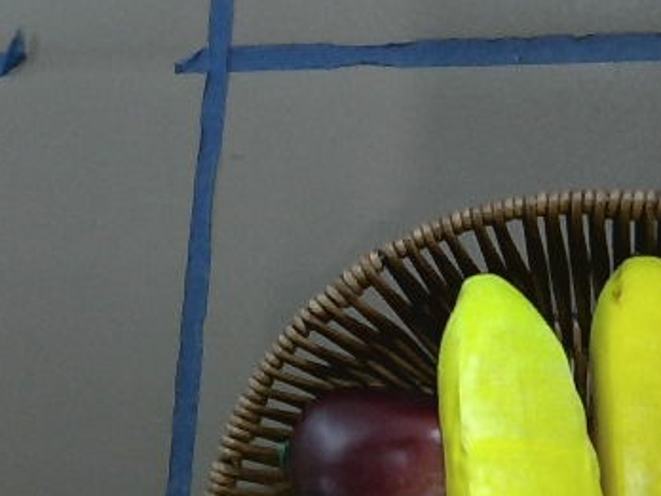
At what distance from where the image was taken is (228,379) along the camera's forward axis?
0.32 meters

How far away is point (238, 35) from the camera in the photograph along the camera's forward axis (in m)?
0.34

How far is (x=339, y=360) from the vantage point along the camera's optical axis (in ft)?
0.91

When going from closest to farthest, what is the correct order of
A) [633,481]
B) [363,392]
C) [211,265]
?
[633,481]
[363,392]
[211,265]

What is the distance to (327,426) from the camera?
253 mm

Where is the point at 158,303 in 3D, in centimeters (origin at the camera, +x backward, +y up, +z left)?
(-33.7, -2.1, 6.5)

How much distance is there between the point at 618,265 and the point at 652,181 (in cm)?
4.4

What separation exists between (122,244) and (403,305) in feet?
0.41

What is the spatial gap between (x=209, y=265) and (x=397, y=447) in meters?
0.12

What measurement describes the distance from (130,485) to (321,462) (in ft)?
0.36

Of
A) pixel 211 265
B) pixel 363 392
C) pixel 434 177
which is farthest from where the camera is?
pixel 211 265

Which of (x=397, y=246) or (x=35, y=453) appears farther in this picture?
(x=35, y=453)

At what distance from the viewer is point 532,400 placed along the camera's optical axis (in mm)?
204

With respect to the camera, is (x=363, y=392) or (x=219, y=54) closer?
(x=363, y=392)

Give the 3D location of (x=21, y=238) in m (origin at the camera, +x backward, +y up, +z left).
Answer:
(-0.359, 0.003, 0.122)

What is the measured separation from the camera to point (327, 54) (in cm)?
33.2

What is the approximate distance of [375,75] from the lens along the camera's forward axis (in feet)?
1.07

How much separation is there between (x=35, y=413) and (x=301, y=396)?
125 millimetres

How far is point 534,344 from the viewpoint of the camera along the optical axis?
0.704ft

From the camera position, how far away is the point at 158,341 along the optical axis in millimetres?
335

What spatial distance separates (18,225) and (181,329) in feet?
0.27

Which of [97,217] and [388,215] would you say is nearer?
[388,215]

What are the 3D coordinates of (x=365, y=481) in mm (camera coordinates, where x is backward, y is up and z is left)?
(-241, -65, -10)
